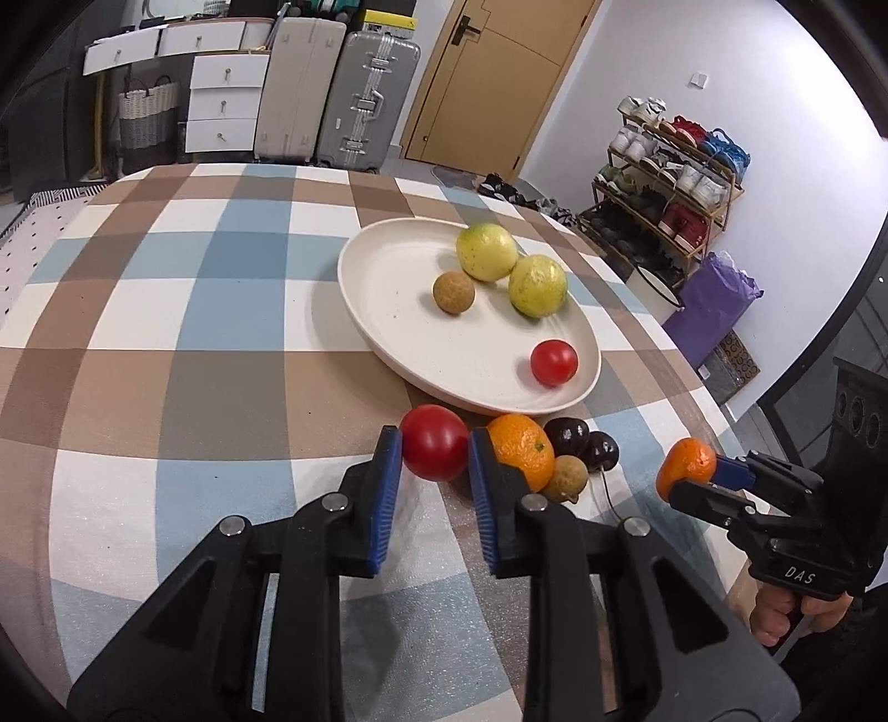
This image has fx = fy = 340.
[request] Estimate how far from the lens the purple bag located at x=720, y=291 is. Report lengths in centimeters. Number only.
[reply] 116.3
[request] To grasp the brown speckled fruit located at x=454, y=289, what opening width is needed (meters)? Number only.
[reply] 0.034
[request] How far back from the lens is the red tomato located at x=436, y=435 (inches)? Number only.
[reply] 5.1
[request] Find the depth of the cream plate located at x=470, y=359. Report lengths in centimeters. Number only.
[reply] 26.3
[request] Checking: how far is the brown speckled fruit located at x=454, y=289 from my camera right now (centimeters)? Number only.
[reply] 27.5
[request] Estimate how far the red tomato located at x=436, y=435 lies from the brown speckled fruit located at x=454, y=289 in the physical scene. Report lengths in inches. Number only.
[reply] 6.6
